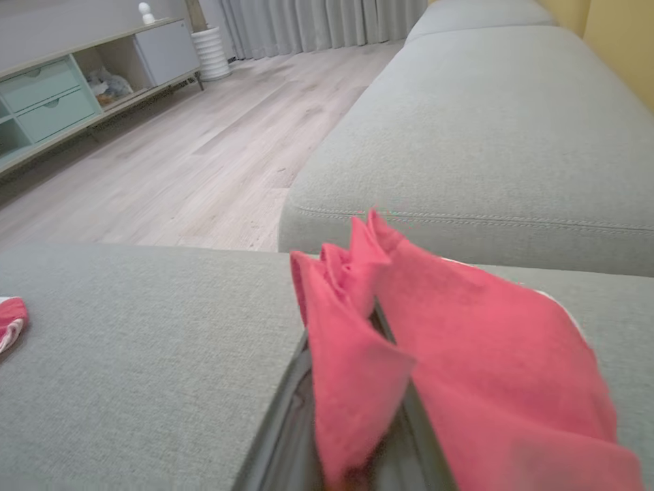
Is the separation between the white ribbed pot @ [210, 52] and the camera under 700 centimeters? Yes
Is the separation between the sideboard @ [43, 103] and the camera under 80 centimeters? No
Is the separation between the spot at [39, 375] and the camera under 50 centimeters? Yes
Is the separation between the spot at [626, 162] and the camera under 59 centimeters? Yes
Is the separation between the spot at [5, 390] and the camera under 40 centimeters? Yes
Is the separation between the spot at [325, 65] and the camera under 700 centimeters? Yes
